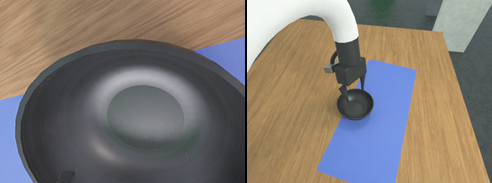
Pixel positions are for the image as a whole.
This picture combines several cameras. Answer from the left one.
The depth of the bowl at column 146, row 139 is 17 cm.
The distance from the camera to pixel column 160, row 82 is 15 cm.
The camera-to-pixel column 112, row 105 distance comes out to 16 cm.
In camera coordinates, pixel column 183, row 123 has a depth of 16 cm.
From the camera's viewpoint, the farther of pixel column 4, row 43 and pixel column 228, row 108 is pixel column 4, row 43.
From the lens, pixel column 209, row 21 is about 13 cm away.
